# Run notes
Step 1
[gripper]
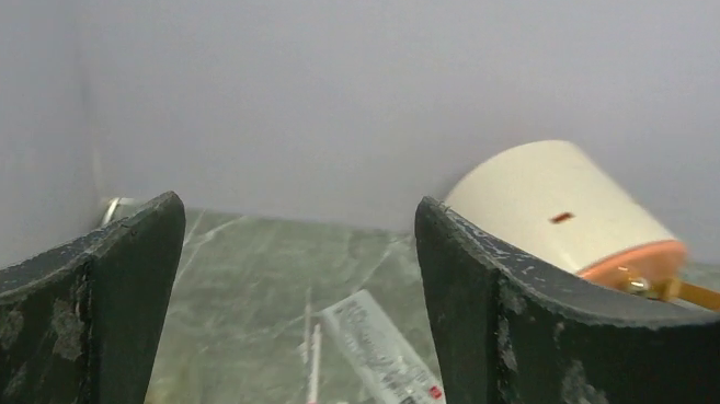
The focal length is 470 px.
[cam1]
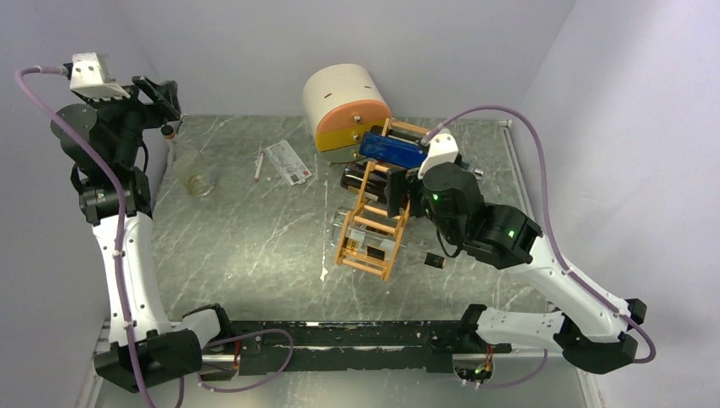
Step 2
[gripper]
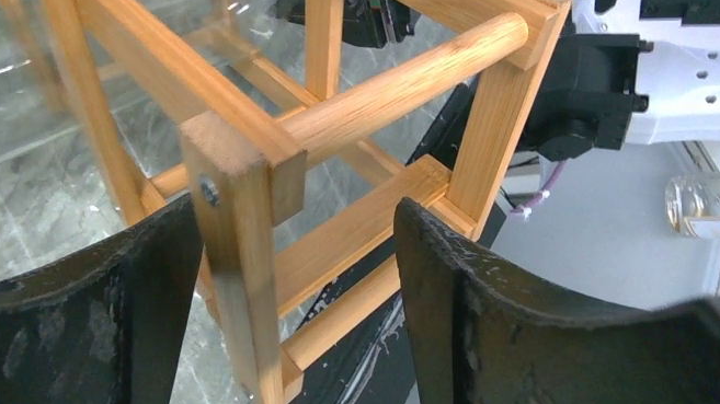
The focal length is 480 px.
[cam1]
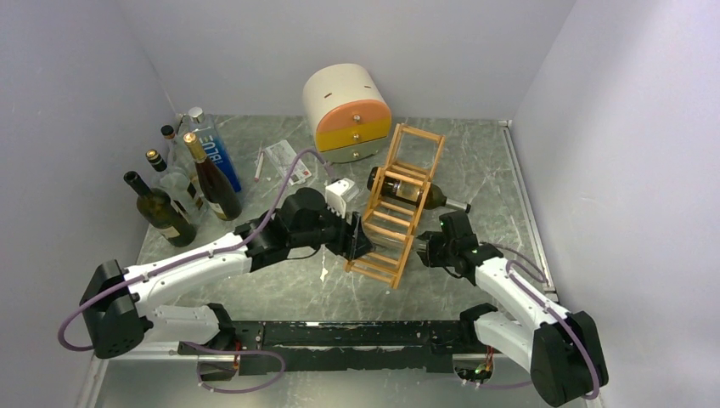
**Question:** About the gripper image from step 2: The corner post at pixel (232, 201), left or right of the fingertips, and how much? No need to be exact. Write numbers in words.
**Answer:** Left one centimetre.

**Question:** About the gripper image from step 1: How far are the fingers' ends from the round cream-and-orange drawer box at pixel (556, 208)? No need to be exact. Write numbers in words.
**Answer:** Forty-four centimetres.

